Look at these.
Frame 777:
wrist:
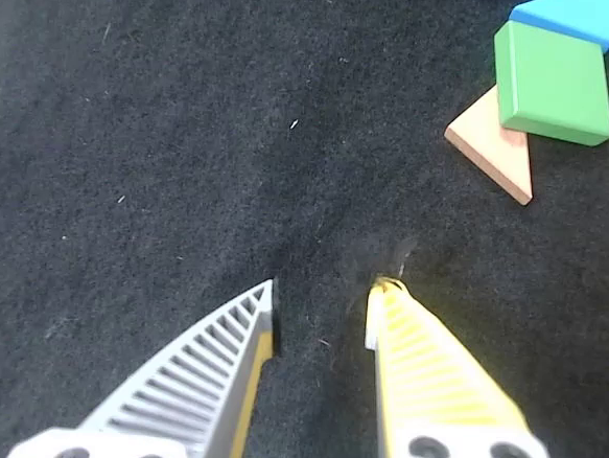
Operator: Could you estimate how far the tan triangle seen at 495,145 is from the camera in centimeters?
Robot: 14.8
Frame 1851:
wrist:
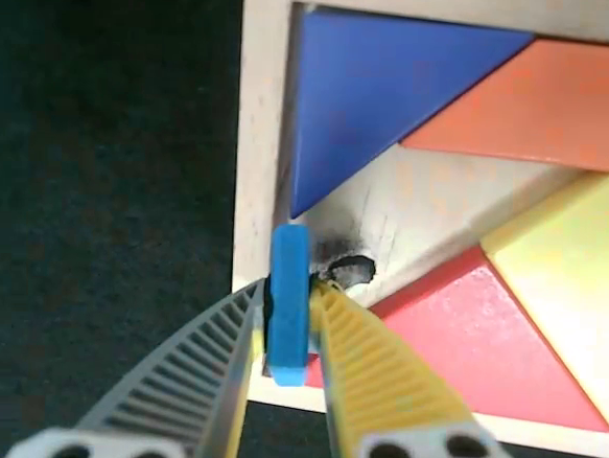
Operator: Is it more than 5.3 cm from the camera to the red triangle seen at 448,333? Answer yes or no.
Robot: yes
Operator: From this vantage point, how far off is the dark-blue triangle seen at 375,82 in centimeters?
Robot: 10.4
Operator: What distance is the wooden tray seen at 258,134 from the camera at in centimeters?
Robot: 11.0
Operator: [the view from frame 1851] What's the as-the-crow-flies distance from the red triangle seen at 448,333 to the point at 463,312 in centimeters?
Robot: 0.8
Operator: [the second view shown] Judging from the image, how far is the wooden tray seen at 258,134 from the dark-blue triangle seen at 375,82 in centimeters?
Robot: 2.9
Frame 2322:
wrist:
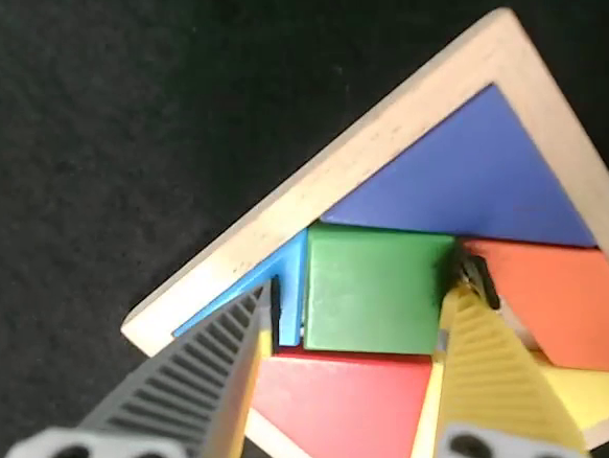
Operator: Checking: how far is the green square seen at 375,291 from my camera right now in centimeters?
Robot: 11.6
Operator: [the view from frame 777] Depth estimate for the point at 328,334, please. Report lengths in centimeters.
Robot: 14.7
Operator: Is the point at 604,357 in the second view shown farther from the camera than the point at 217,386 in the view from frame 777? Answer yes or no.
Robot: yes
